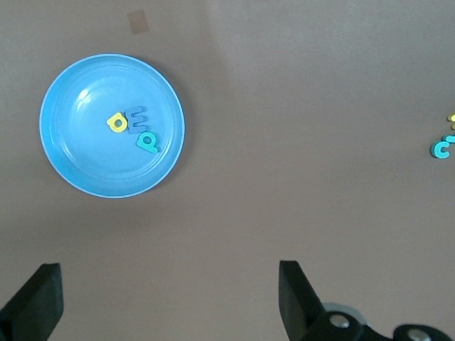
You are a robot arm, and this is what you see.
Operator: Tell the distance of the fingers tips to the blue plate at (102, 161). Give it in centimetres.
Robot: 38.2
